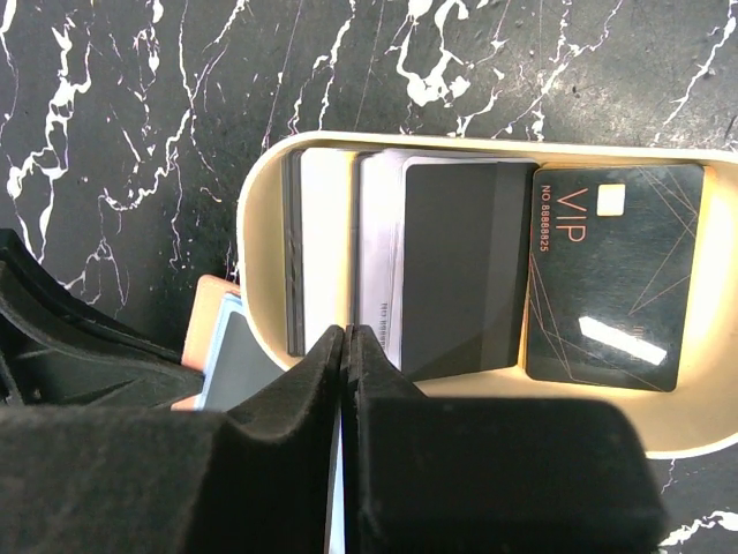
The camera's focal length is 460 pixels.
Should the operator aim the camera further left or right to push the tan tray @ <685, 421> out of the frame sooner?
left
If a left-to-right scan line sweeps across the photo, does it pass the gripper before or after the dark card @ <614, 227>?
before
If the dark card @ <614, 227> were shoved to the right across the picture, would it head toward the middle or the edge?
the edge
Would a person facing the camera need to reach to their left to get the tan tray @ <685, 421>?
yes
